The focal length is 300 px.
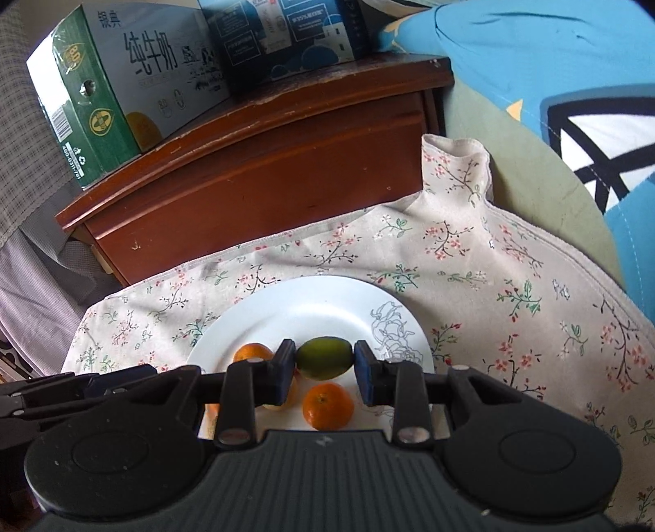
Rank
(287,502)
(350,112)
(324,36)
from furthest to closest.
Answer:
(324,36), (350,112), (287,502)

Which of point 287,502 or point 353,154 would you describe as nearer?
point 287,502

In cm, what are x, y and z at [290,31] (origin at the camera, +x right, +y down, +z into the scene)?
(-5.0, -37.2, 35.4)

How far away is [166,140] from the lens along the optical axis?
25.9cm

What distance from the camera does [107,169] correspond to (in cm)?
25.3

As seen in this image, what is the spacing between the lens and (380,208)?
32.6 centimetres

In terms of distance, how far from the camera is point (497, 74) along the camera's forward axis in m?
0.15

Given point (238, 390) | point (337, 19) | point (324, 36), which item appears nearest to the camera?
point (238, 390)

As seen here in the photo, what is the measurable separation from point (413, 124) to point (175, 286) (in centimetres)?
33.4

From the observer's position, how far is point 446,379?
0.286 feet

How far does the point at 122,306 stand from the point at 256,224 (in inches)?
9.42

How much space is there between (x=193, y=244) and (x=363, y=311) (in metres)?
0.23

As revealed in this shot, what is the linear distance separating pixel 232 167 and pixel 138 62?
0.592ft

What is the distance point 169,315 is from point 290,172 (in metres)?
0.21

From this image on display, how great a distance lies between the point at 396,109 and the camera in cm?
26.1

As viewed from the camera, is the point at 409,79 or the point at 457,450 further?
the point at 409,79

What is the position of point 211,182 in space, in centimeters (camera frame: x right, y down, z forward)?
(-11.8, -9.8, 29.5)

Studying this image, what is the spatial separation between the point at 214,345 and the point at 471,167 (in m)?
0.28

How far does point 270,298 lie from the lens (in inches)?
10.99

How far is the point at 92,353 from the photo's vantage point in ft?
1.05

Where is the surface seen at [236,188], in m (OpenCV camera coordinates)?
(-0.092, -0.092, 0.304)

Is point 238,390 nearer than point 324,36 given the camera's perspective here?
Yes

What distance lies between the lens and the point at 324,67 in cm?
38.0
